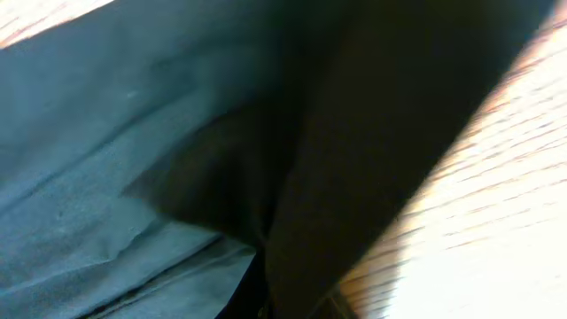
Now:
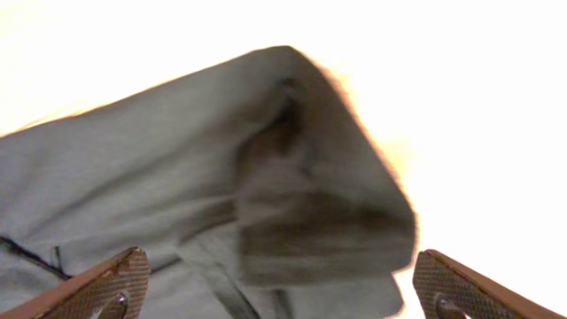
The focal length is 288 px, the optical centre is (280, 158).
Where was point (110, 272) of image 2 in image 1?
on the gripper
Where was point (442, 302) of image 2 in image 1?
on the gripper
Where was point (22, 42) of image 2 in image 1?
out of view
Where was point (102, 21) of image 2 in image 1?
out of view
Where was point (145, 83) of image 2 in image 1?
out of view
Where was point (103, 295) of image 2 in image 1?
on the gripper
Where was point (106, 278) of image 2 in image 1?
on the gripper
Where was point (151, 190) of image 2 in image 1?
out of view
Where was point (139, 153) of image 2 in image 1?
out of view
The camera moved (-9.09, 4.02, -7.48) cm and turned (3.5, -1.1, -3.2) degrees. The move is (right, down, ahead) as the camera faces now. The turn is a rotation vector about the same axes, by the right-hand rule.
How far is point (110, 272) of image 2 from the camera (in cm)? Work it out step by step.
In image 1: it moves with the camera, so can't triangulate
Depth by eye ≈ 7.5 cm
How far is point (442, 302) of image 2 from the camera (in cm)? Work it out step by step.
In image 1: it moves with the camera, so can't triangulate
Depth by eye ≈ 8.1 cm
